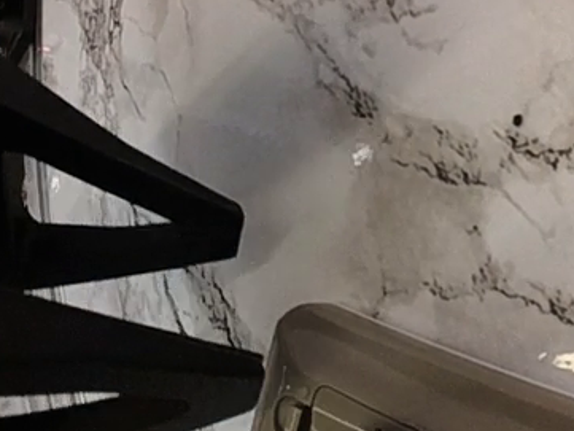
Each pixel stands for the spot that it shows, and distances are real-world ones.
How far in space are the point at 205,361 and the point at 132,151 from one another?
0.05 m

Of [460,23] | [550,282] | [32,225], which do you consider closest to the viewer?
[550,282]

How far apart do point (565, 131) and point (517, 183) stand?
1.5 cm

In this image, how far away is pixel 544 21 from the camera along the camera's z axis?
0.351 ft

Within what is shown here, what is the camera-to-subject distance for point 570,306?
98 mm

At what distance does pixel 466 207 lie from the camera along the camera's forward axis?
116 mm

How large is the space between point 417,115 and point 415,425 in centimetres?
7.2

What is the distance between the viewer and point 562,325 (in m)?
0.10

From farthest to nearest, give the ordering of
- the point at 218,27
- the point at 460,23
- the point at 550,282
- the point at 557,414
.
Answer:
the point at 218,27
the point at 460,23
the point at 550,282
the point at 557,414

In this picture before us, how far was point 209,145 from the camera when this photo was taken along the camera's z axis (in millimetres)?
181

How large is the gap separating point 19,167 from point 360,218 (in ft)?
0.29

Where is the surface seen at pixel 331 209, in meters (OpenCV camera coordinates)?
(0.012, -0.002, 0.143)

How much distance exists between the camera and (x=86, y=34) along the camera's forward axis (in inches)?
10.52

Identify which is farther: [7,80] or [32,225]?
[32,225]

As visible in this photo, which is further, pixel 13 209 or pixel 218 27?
pixel 218 27

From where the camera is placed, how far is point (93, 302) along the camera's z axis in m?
0.23

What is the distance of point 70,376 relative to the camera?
3.13 inches

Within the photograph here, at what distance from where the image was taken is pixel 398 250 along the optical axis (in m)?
0.13

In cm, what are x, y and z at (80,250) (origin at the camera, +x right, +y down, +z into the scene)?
(-5.5, 1.0, 13.8)

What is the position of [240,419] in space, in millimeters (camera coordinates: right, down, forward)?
(-15, 61, 157)

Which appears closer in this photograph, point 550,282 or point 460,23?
point 550,282

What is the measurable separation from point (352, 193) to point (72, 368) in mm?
83

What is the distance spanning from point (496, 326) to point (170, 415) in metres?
0.07
